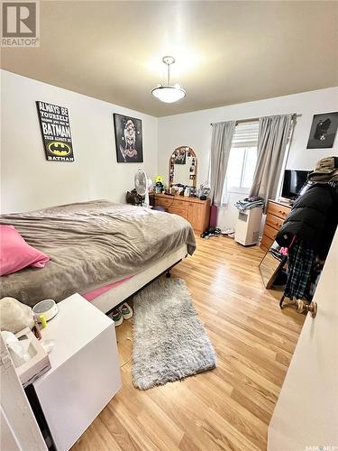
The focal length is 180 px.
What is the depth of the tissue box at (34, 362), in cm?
73.0
